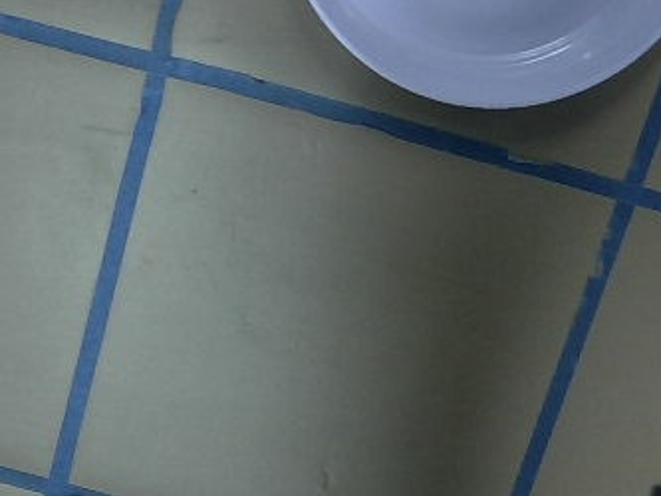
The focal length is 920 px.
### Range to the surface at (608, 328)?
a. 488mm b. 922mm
a

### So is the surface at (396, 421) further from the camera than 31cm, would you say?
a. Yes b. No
a

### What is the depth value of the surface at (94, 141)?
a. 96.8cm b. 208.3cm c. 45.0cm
c

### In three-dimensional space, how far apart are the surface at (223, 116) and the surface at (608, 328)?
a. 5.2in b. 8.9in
b

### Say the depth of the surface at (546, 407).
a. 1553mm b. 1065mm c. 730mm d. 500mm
d

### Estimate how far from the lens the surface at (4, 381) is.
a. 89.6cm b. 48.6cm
b

